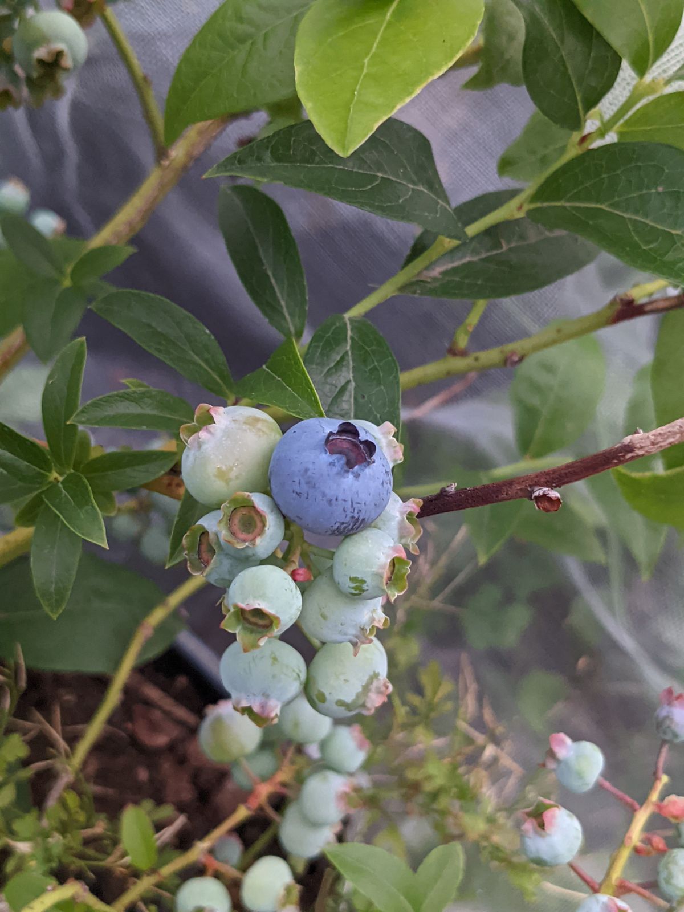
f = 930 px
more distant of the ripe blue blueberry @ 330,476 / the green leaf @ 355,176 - the green leaf
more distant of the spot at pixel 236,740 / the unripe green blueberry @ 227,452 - the spot at pixel 236,740
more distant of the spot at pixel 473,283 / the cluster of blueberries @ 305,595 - the spot at pixel 473,283
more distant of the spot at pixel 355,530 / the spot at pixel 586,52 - the spot at pixel 586,52
